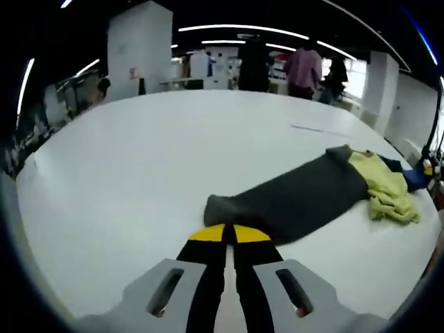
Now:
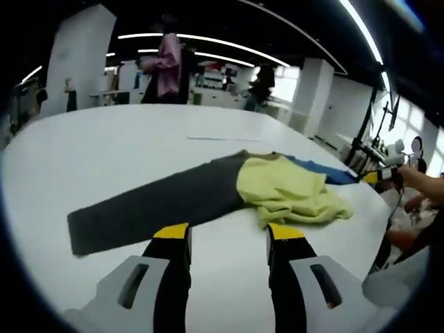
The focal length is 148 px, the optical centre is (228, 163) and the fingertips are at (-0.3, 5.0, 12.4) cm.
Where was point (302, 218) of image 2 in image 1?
[395, 215]
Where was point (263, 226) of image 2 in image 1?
[373, 216]
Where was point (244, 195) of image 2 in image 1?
[369, 183]
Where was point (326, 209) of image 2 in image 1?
[409, 209]
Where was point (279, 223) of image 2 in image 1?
[381, 216]
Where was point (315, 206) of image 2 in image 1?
[402, 205]
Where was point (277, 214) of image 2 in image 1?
[385, 207]
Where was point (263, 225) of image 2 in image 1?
[374, 215]
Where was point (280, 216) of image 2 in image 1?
[385, 210]
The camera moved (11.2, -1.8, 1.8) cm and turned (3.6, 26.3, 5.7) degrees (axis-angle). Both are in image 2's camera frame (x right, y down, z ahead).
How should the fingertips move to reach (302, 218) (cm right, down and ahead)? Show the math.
Match in image 1: (395, 215)
Lens distortion: too large to triangulate
Depth by eye ≈ 23.1 cm
Right of the camera ≈ 13.5 cm
Down from the camera ≈ 10.0 cm
Offset = (right, down, depth) - fingertips = (13.5, 10.0, 23.1) - (-0.3, 5.0, 12.4) = (13.8, 5.0, 10.7) cm
Would the fingertips close on that exact spot? no
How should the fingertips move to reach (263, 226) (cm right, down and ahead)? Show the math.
Match in image 1: (373, 216)
Lens distortion: too large to triangulate
Depth by eye ≈ 21.9 cm
Right of the camera ≈ 5.7 cm
Down from the camera ≈ 10.1 cm
Offset = (right, down, depth) - fingertips = (5.7, 10.1, 21.9) - (-0.3, 5.0, 12.4) = (6.0, 5.1, 9.5) cm
Would the fingertips close on that exact spot? no
